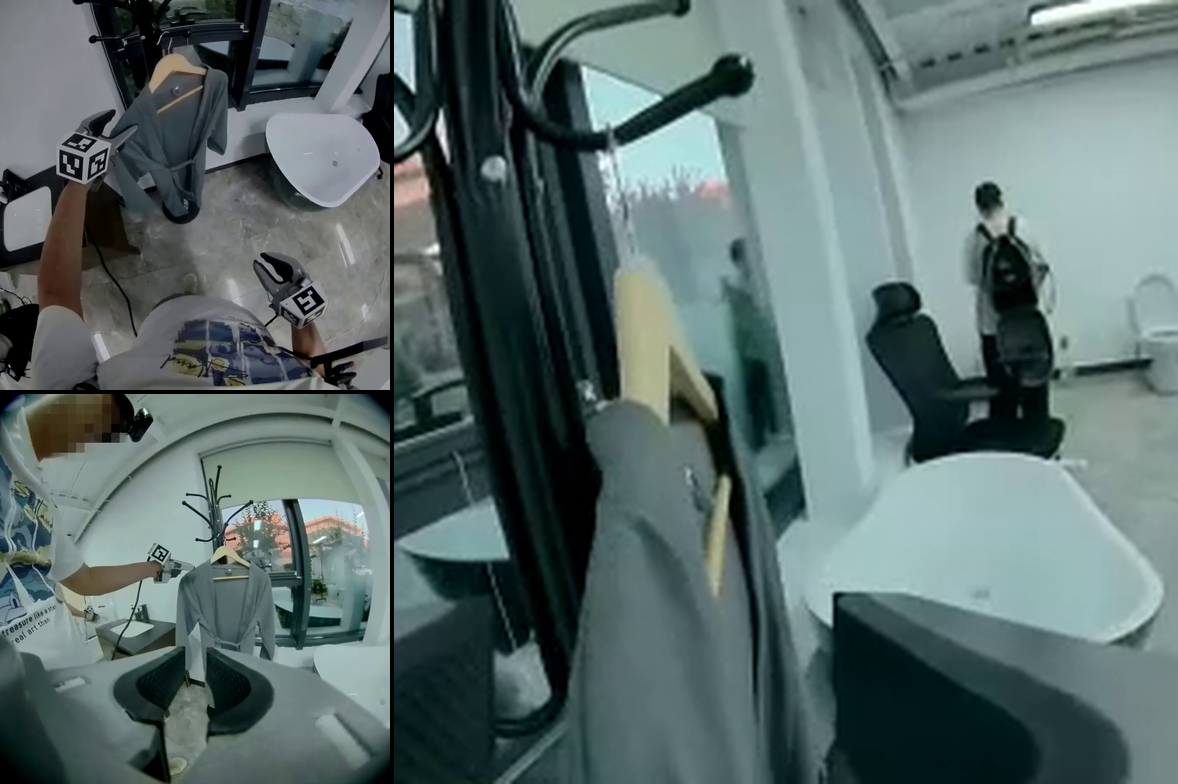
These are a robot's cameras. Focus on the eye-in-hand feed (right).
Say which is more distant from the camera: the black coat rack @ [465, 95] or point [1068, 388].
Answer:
Point [1068, 388]
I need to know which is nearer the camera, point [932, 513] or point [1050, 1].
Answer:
Point [932, 513]
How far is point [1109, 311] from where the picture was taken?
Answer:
3.83 metres
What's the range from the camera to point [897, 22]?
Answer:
2.75 metres
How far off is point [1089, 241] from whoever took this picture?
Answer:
3.74 metres
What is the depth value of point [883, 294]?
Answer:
2.31 metres
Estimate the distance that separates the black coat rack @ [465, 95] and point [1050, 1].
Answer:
3.71 metres
